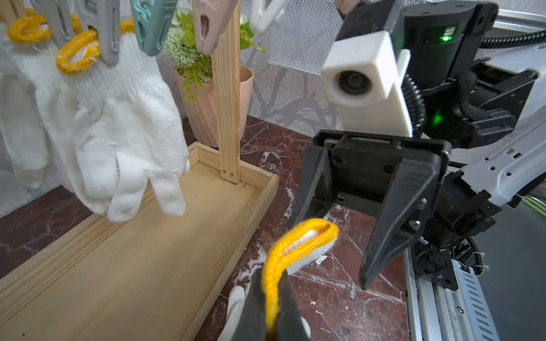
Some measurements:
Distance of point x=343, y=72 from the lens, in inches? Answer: I'd estimate 4.3 in.
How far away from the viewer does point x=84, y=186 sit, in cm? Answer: Around 20.2 cm.
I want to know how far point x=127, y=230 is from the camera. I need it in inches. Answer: I'd say 13.8 in.
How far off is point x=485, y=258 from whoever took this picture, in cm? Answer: 40.7 cm.
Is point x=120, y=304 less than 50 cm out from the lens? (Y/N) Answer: Y
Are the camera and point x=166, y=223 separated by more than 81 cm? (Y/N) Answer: N
